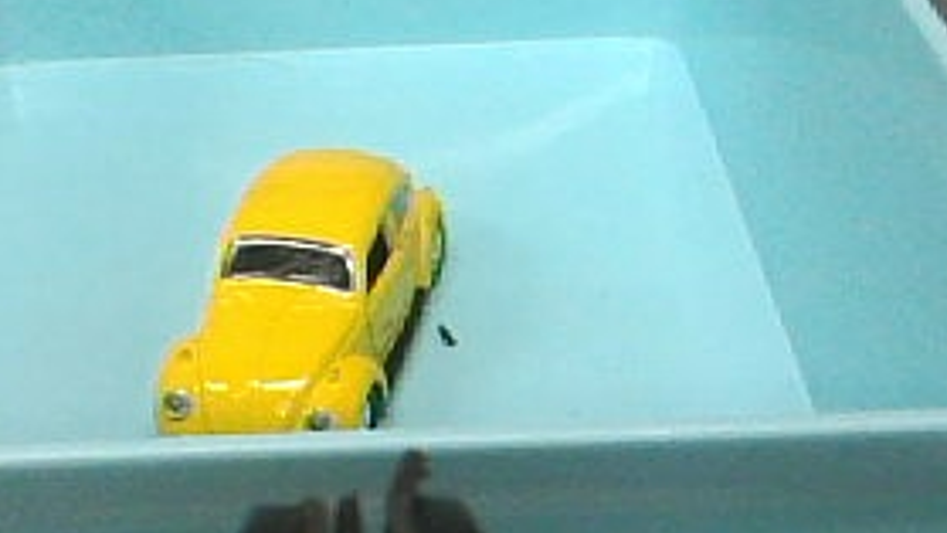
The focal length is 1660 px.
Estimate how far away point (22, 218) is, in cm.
45.1
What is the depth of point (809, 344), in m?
0.37
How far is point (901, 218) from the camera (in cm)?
30.9
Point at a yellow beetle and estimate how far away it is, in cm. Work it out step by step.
Position in the image: (337, 239)
Endpoints: (217, 273), (397, 343)
Span in pixels = √((397 - 217)² + (343 - 273)²) = 193 px
Physical span ≈ 4.3 cm
Depth = focal length · physical span / span in pixels = 1660 · 4.3 / 193 = 37.0 cm
